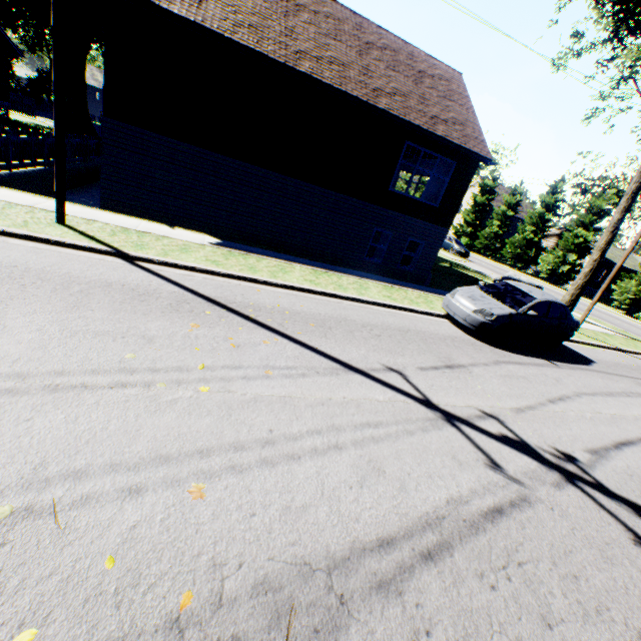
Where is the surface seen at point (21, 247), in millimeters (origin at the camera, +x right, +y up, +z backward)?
(-5560, 1351, -5961)

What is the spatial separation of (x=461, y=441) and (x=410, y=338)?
3472mm

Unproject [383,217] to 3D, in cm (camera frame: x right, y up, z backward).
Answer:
(297, 487, -1520)

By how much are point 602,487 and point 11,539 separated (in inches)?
263

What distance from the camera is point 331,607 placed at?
2299mm

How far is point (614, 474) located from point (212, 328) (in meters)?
6.84

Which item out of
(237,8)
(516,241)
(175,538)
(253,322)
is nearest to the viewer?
(175,538)

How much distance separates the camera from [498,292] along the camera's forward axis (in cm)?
1006

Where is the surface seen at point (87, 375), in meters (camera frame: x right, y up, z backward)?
(-2.62, -0.61, -3.61)

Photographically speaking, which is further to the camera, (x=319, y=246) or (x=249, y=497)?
(x=319, y=246)

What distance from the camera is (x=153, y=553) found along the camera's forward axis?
2.27 meters

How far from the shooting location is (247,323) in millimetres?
5938

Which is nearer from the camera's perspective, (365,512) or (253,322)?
(365,512)

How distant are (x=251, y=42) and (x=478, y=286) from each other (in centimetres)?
1129

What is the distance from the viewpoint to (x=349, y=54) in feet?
44.3

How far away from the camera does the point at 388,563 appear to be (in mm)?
2705

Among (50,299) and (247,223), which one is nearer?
(50,299)

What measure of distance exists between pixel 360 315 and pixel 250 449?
5322 mm

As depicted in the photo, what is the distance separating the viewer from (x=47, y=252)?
6098 millimetres

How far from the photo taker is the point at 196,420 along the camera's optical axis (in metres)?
3.49

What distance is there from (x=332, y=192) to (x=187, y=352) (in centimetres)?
1145

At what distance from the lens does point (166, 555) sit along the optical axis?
229 centimetres

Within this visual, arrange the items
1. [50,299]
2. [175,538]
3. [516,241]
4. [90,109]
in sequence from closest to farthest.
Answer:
[175,538] → [50,299] → [516,241] → [90,109]
